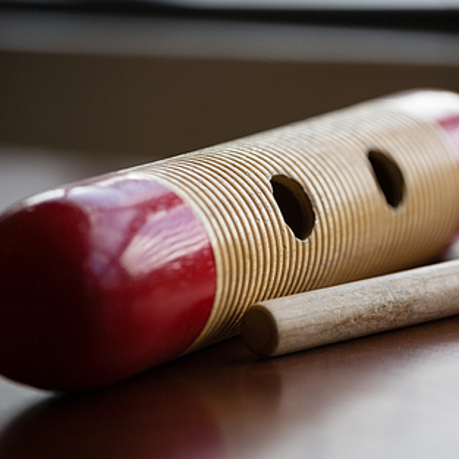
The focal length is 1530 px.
What is the true length of the oval sound hole near x=294, y=206, not its size in pixels (cm)? Leave out the unit.
2.7
Measure the straight-line distance from the wooden stick near x=424, y=294 to the wooden percussion instrument near x=222, y=236. [cm] Leave out the unit.
8.5
